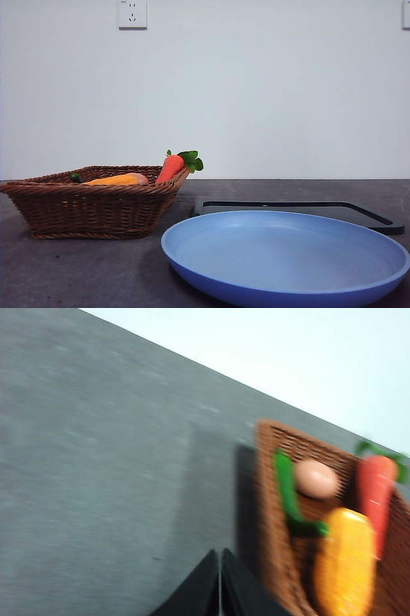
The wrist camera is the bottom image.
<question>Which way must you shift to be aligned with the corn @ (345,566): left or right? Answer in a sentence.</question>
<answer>With respect to the fingers, the corn @ (345,566) is located on the right.</answer>
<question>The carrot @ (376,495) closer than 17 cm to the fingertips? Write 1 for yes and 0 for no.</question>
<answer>0</answer>
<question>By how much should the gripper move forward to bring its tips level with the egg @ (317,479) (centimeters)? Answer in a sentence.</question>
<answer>The approach depth from the fingertips to the egg @ (317,479) is about 26.4 cm.</answer>
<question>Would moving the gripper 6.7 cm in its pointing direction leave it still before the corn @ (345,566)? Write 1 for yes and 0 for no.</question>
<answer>1</answer>
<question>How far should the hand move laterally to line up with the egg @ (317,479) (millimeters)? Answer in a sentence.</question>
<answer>With respect to the gripper tips, the lateral displacement of the egg @ (317,479) is 112 mm right.</answer>
